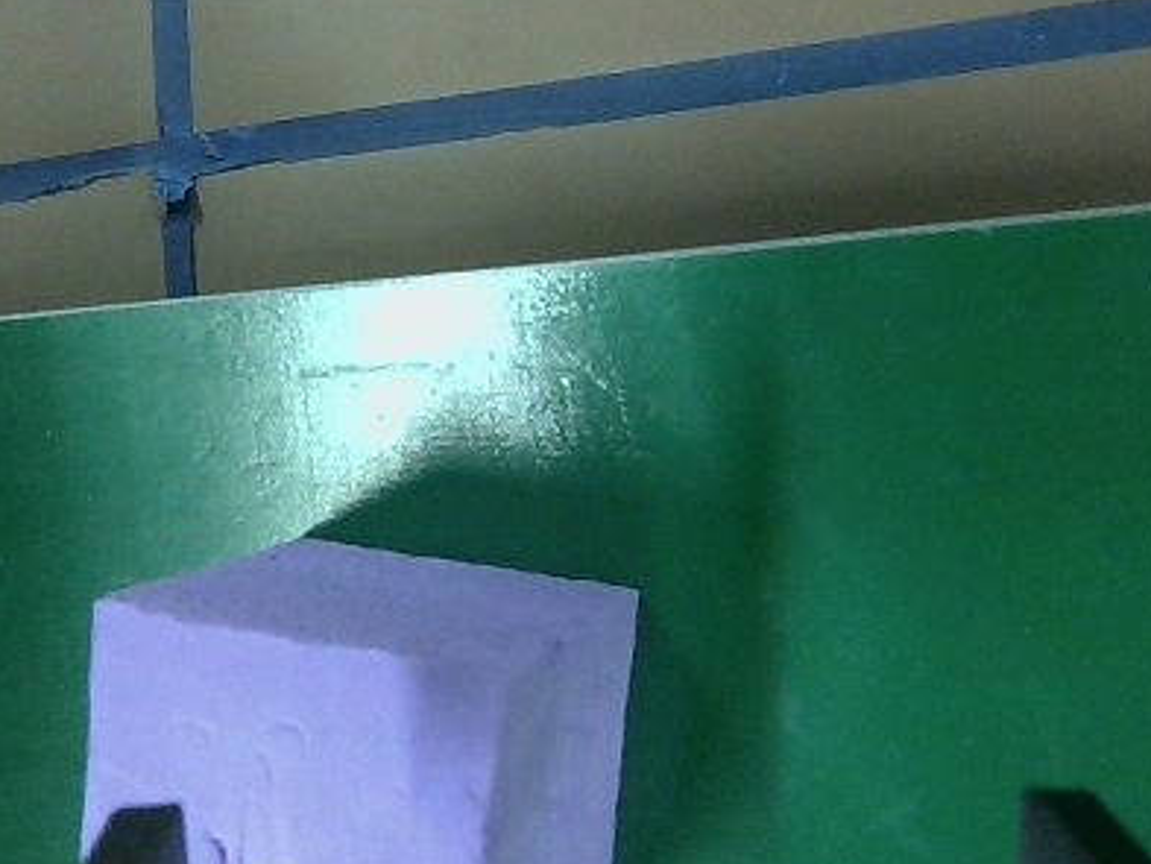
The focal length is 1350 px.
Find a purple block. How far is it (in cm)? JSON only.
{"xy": [385, 733], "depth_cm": 18.3}
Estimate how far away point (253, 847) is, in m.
0.190
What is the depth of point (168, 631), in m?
0.195
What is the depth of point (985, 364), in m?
0.202
